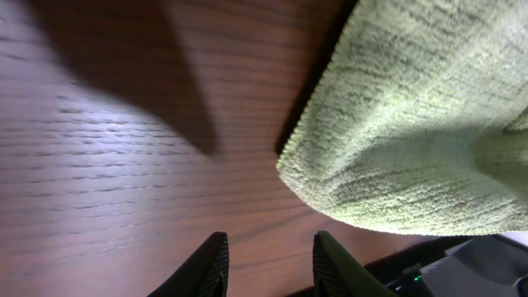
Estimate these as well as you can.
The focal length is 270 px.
Q1. With a tolerance of 2 inches, is the gripper pointed at the cloth near 421,124?
A1. nope

Q2. How much more must the gripper move forward for its fingers to be level with the cloth near 421,124? Use inches.
A2. 2.3 inches

